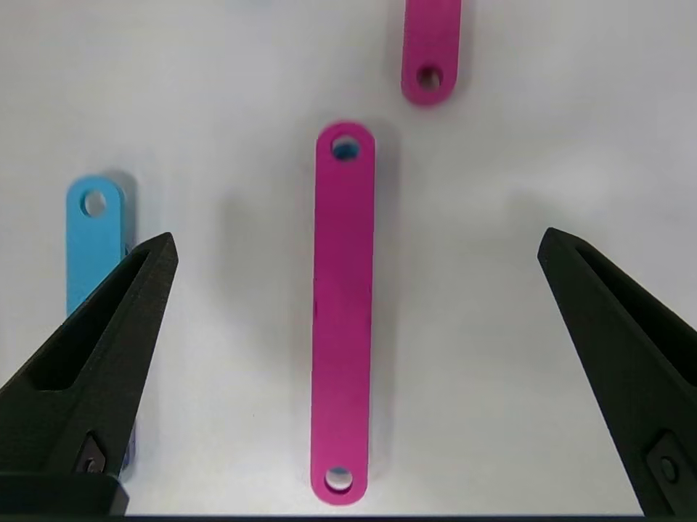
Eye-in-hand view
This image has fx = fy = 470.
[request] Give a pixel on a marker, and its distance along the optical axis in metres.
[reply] This photo doesn't show any marker.
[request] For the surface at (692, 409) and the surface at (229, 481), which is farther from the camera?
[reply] the surface at (229, 481)
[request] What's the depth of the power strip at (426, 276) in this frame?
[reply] This photo doesn't show any power strip.
